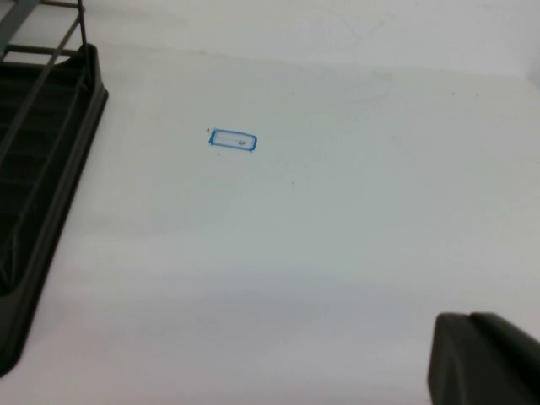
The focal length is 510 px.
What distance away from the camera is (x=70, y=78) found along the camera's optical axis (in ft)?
1.33

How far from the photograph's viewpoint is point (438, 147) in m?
0.44

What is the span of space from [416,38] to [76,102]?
13.42 inches

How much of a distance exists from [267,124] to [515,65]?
302 mm

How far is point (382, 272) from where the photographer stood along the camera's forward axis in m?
0.33

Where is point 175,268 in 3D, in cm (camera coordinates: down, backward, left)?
(3.7, -30.9, 5.3)

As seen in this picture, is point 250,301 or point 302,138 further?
point 302,138

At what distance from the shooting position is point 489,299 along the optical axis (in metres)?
0.33

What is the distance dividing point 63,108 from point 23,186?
8.3cm

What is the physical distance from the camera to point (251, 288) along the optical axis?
306mm

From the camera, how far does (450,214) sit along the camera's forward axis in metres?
0.38

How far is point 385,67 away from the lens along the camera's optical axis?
1.760ft

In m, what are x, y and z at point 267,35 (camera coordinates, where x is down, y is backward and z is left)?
(-0.175, -0.517, -0.005)

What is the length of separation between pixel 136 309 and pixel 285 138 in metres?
0.20

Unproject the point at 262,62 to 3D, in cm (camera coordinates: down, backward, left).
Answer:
(-14.8, -51.8, 0.0)

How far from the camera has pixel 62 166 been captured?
34.3 centimetres

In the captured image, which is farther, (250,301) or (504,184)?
(504,184)

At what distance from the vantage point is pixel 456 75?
1.776ft

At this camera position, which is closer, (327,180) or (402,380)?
(402,380)

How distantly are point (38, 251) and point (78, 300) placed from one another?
3.8cm

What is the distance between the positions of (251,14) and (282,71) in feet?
0.20
